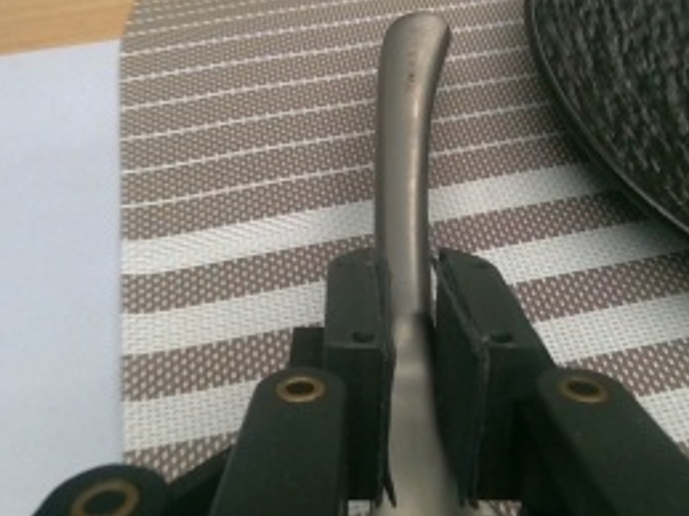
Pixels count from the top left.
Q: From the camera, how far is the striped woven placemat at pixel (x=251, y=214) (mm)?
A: 158
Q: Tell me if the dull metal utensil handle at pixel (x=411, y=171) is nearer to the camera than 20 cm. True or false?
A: True
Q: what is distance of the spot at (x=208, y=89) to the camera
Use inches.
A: 7.3
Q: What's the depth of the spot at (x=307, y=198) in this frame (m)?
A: 0.161
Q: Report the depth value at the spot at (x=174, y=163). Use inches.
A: 6.7
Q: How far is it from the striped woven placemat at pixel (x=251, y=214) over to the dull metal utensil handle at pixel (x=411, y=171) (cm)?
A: 4.7
